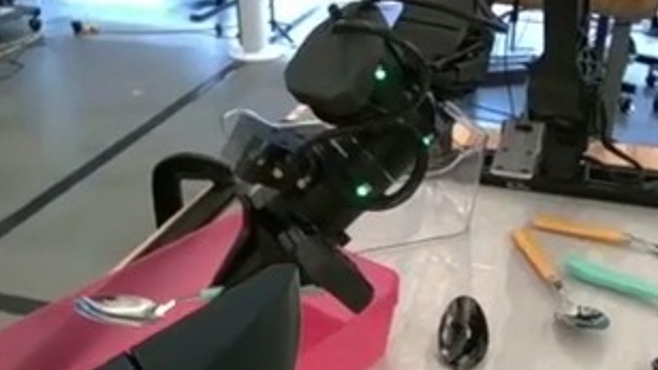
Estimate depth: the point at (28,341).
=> It's 20.3 inches away.
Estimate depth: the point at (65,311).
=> It's 21.1 inches away.
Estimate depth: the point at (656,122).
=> It's 109.2 inches away.
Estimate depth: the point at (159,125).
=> It's 118.8 inches away.
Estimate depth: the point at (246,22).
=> It's 147.1 inches away.
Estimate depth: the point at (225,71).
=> It's 141.5 inches away.
